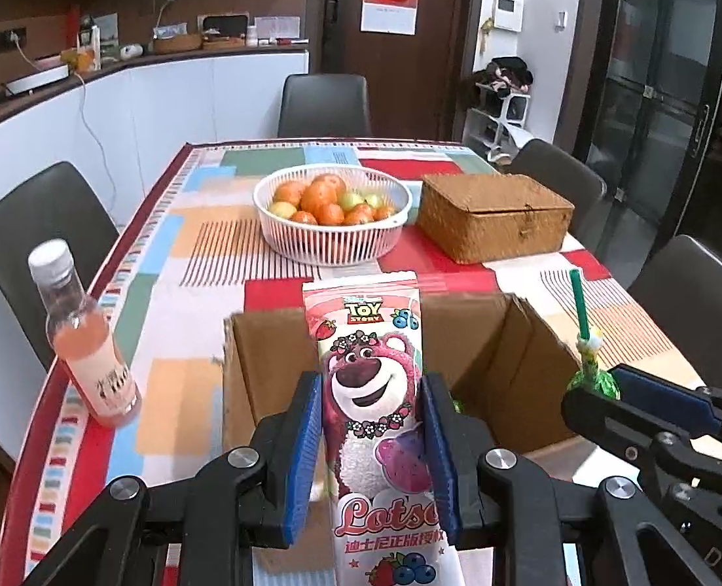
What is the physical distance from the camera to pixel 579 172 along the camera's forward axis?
31.71 inches

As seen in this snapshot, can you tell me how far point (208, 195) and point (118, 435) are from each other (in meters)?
0.58

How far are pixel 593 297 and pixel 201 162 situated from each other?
0.94 m

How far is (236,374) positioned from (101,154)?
1.60 metres

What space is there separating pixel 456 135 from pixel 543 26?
35.50 inches

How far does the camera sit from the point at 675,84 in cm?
106.2

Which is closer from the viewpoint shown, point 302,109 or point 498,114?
point 302,109

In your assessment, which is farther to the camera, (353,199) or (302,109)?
(302,109)

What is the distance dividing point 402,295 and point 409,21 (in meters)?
2.50

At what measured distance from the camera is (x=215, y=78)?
64.91 inches

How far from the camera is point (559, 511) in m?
0.07

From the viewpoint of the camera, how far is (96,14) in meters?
1.45

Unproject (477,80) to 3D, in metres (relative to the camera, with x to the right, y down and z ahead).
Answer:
(0.680, -1.246, 2.060)

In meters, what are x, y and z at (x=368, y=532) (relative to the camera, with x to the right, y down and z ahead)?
(0.002, 0.069, 0.102)

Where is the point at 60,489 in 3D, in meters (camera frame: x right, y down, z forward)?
(-0.291, 0.191, 0.273)

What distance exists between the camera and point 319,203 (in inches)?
24.80

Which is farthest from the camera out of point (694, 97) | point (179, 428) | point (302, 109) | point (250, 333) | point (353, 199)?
point (302, 109)

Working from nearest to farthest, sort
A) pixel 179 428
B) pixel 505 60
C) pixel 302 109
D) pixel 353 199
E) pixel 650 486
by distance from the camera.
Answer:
pixel 650 486 < pixel 179 428 < pixel 353 199 < pixel 302 109 < pixel 505 60

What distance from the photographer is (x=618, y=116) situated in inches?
57.70

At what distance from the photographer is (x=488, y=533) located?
0.07 meters

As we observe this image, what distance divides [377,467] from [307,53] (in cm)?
197.7

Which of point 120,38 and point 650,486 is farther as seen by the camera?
point 120,38

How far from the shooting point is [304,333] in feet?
0.97
